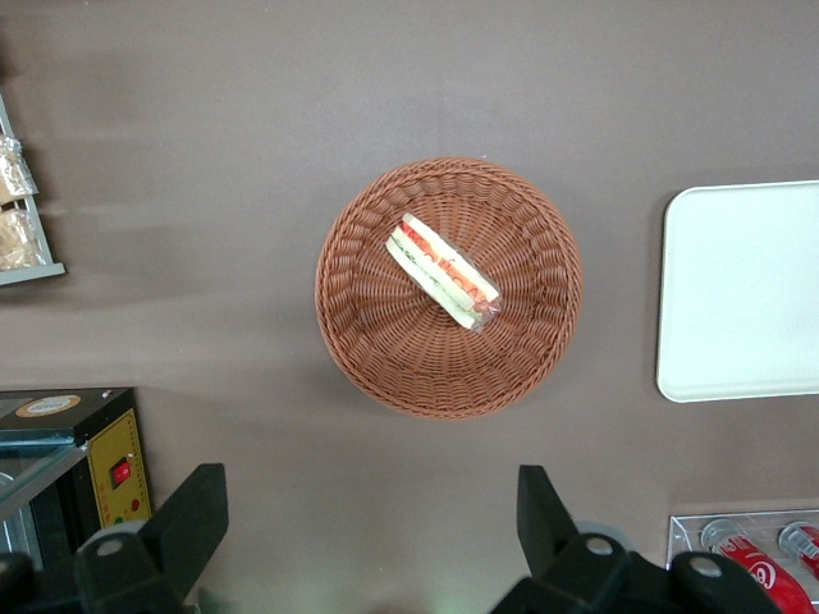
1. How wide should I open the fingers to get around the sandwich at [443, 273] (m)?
Probably around 0.050 meters.
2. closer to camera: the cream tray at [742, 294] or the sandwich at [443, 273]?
Should be the sandwich.
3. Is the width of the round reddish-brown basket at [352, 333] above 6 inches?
yes
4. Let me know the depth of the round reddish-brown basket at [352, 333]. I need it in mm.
About 589 millimeters.
